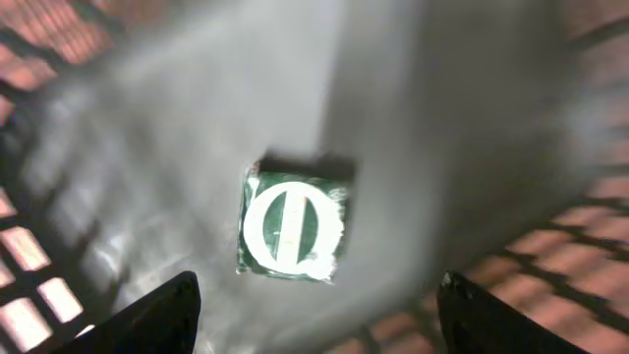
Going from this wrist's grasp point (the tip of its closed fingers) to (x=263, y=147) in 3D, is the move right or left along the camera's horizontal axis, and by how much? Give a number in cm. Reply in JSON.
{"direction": "left", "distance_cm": 3.2}

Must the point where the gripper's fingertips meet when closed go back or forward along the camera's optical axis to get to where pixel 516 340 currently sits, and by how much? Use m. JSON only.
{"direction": "back", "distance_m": 0.036}

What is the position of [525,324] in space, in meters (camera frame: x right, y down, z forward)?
(0.041, 0.029, 0.063)

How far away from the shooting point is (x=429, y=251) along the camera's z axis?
8.29 inches

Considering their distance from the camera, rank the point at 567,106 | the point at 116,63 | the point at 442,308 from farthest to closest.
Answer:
the point at 567,106 → the point at 116,63 → the point at 442,308

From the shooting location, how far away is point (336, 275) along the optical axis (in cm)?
20.9

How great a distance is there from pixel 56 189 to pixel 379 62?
0.695ft

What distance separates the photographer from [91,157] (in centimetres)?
19.2

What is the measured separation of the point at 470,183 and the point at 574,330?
0.094 metres

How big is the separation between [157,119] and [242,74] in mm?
58

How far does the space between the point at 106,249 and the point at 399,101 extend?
207 millimetres

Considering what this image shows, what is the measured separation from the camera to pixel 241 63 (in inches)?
7.49

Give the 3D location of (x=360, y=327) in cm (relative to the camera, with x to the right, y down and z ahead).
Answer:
(2.8, 9.8, 20.7)

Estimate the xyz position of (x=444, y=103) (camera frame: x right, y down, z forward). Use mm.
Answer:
(81, -47, 202)

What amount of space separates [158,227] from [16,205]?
76mm

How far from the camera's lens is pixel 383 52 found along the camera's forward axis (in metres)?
0.196

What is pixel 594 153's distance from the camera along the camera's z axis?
214 mm

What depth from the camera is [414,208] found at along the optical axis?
0.208 meters

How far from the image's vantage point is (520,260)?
19.6cm

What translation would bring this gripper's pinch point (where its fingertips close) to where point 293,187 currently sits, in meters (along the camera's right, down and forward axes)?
(-0.012, -0.028, 0.085)

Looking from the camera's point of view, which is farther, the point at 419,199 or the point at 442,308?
the point at 419,199

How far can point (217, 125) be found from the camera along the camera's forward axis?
0.194 metres

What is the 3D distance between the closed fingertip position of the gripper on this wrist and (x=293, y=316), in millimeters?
130

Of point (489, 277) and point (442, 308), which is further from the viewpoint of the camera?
point (489, 277)

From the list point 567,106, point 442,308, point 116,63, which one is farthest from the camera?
point 567,106

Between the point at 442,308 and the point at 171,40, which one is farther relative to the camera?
the point at 171,40

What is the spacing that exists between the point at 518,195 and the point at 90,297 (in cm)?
28.0
